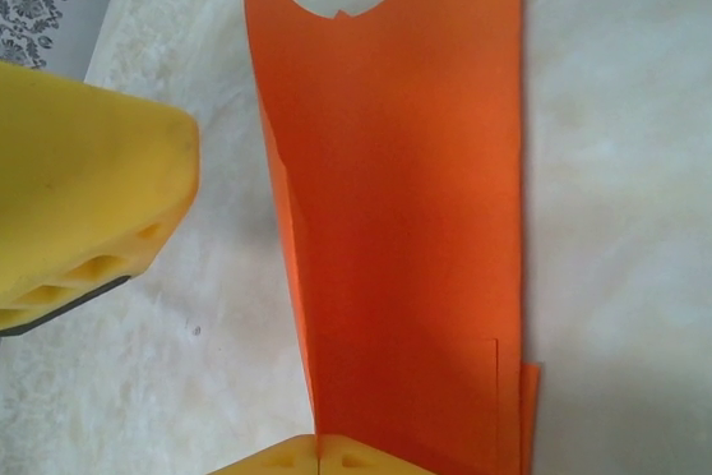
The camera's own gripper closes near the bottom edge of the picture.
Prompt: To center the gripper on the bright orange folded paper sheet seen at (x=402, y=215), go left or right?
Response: right

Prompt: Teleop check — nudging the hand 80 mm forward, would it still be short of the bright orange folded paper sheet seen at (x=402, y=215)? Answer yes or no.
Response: no

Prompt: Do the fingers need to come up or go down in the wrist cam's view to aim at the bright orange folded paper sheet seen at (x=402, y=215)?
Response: up

